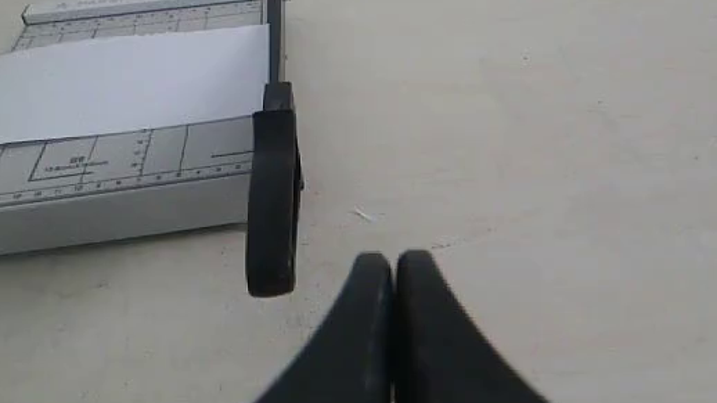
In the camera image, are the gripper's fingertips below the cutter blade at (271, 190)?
yes

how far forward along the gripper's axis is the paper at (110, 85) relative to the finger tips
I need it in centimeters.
31.3 cm

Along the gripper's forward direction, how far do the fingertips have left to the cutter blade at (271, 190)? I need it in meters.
0.171 m

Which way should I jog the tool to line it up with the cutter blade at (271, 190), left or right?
left

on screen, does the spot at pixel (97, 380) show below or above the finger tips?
below

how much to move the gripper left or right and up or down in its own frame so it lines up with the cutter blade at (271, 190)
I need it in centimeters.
left: 5.2 cm, down: 6.4 cm

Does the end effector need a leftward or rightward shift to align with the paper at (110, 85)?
left

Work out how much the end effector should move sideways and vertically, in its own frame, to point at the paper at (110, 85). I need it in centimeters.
left: 17.6 cm, down: 6.1 cm

